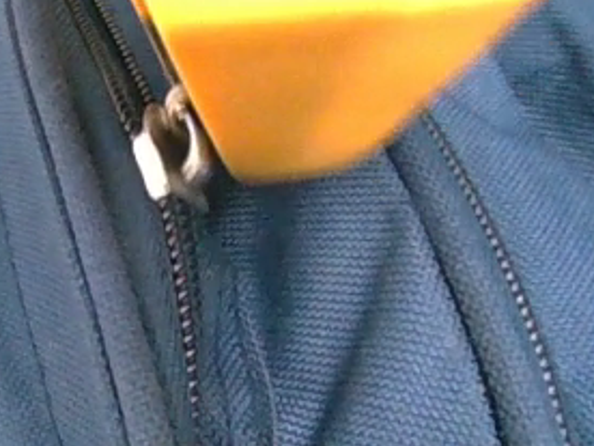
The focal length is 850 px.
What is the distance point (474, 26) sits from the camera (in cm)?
6.9

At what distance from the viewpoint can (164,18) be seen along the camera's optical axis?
0.060 m

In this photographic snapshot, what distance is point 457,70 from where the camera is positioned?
75 millimetres

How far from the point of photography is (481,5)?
2.61 inches

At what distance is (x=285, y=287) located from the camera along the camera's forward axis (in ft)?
0.377

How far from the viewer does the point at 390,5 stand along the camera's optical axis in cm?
6.4

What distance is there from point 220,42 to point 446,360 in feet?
0.191

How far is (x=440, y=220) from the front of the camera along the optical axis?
11.5 centimetres

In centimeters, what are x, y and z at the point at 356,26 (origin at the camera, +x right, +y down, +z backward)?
(0.4, -1.5, -6.5)

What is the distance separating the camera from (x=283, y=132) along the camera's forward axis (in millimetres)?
84

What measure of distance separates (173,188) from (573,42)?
0.322ft

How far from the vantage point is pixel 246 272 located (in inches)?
4.57

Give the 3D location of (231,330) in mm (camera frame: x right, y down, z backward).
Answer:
(-9, 14, -113)

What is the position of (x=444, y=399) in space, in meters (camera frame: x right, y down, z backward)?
(0.017, 0.021, -0.106)
